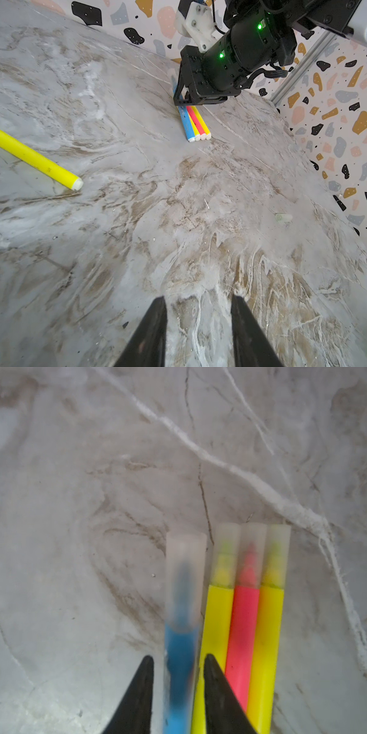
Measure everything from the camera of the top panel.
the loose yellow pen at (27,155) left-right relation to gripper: Left.
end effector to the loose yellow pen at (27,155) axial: 15.5 cm.
